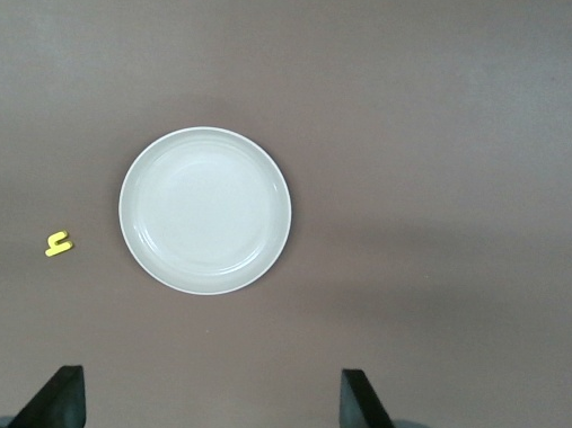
Prompt: the beige plate, width
Give it in centimetres. Tell me briefly.
Response: The beige plate: about 19.9 cm.

Prompt: How far is the beige plate from where the picture was taken in centimetres? Answer in a sentence.
Response: It's about 52.2 cm away.

